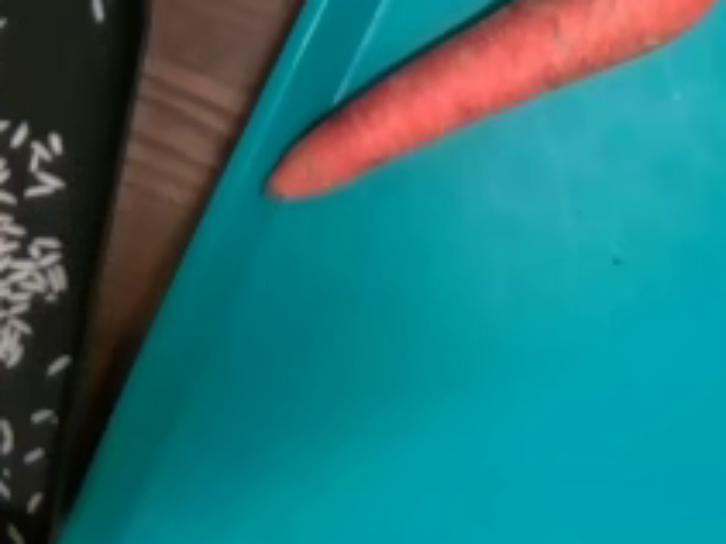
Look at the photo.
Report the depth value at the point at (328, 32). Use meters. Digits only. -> 0.29
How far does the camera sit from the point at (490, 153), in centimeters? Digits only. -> 31
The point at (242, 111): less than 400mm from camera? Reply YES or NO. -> YES
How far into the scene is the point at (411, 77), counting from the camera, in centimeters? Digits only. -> 29
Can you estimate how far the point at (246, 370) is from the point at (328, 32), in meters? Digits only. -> 0.09
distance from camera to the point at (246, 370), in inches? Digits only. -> 12
